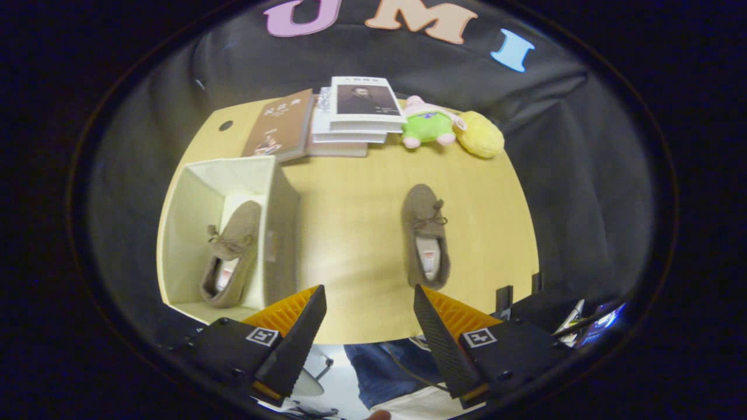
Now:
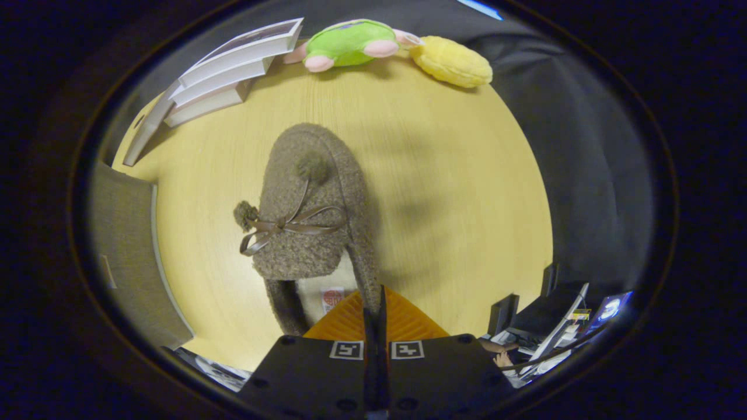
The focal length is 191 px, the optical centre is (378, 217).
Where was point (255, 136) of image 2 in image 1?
[379, 183]
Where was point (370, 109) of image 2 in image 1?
[436, 176]
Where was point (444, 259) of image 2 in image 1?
[470, 257]
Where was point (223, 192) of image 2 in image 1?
[363, 211]
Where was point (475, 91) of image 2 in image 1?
[492, 158]
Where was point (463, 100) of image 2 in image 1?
[483, 167]
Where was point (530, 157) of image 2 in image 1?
[523, 203]
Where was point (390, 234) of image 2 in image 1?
[447, 241]
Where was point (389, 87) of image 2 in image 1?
[444, 160]
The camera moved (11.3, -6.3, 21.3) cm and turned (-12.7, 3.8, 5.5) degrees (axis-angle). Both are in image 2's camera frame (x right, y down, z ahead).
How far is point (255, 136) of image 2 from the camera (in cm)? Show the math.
In image 1: (379, 183)
Lens distortion: too large to triangulate
Depth ~ 18.0 cm
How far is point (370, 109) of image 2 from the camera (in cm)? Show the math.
In image 1: (436, 176)
Lens distortion: too large to triangulate
Depth ~ 22.1 cm
